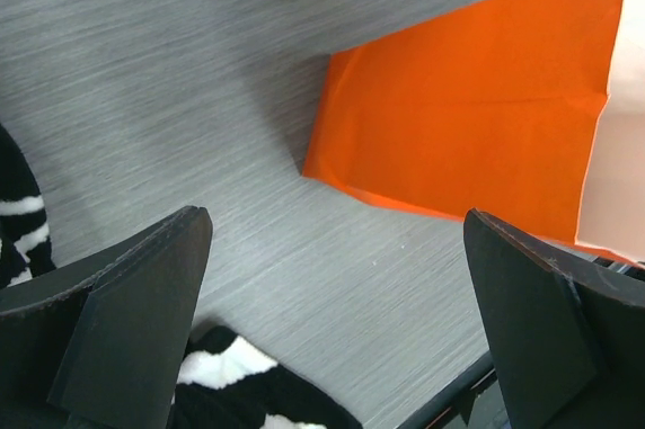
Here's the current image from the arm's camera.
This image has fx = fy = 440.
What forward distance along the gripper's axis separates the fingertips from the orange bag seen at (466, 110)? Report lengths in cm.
7.4
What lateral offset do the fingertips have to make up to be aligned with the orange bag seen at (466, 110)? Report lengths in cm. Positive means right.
+6.2
